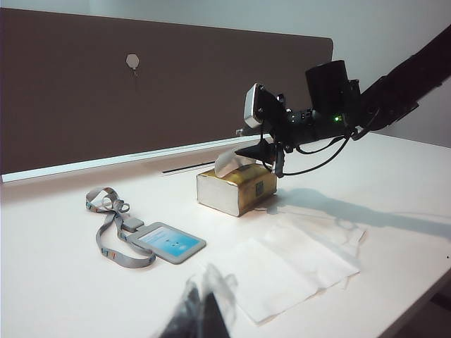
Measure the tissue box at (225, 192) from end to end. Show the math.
True size ≈ 16.1 cm
Edge pixels: (197, 196), (276, 186)
Size in the image = sqrt((276 - 197)^2 + (196 - 186)^2) = 80 px
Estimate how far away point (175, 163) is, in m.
0.82
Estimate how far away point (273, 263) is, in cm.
43.4
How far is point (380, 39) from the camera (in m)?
1.16
